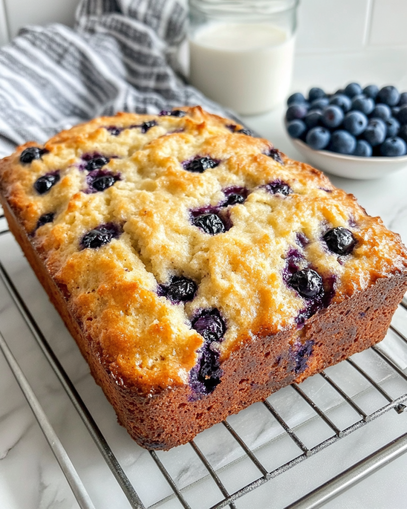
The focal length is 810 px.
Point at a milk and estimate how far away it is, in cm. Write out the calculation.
Position in the image: (242, 64)
Edges: (190, 54), (291, 75)
Size in the image = sqrt((291 - 190)^2 + (75 - 54)^2) = 103 px
True size ≈ 7.6 cm
Distance = focal length * true size / size in the image = 810 * 7.6 / 103 = 59.8 cm
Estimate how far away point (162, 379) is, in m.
0.329
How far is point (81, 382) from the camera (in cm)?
39.4
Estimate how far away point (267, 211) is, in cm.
38.8
